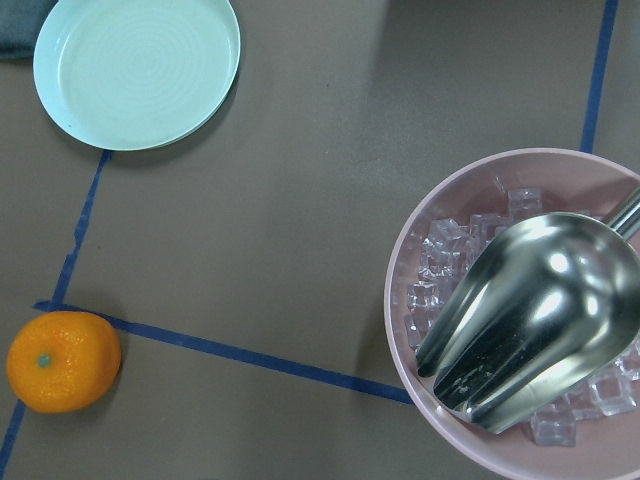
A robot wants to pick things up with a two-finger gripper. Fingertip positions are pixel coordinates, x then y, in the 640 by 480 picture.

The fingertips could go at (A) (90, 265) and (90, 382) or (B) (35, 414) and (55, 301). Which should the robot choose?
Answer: B

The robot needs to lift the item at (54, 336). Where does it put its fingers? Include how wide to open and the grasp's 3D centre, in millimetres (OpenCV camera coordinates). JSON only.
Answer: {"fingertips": [[70, 301], [71, 421]], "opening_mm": 90, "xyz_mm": [-192, 93, 353]}

